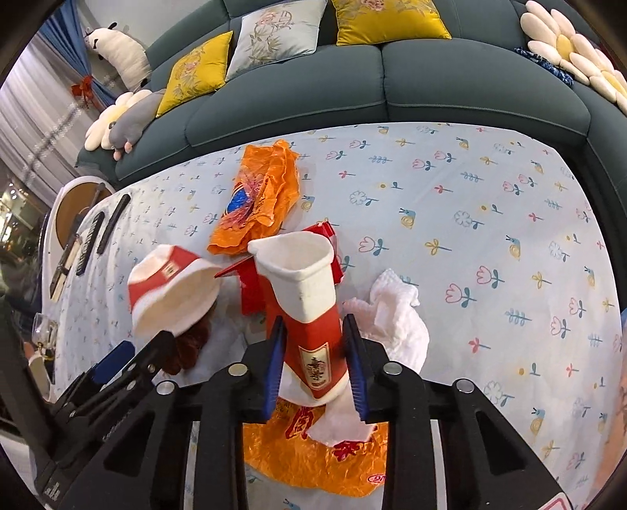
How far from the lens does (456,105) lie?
0.43 meters

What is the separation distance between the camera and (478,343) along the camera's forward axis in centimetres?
13.0

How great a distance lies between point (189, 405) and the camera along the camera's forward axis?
62 millimetres

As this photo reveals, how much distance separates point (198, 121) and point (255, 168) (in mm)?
676

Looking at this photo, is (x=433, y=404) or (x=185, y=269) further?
(x=185, y=269)

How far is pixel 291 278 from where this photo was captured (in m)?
0.09

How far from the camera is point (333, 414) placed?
0.12 metres

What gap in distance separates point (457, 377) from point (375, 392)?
9.7 centimetres

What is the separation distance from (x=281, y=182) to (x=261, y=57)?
0.82 metres

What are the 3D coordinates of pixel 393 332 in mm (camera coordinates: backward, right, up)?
(-132, 45, -40)

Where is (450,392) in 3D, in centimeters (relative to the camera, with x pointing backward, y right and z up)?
(-6.5, 4.6, -4.4)

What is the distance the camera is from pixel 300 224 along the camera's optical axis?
222 millimetres

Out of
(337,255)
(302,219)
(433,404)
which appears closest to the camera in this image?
(433,404)

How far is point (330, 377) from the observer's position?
0.353ft

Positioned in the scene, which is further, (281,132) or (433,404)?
(281,132)

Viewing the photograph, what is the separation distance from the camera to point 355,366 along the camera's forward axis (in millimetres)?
85

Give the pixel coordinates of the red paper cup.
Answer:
(314,314)

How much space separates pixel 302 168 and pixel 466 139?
0.640 feet
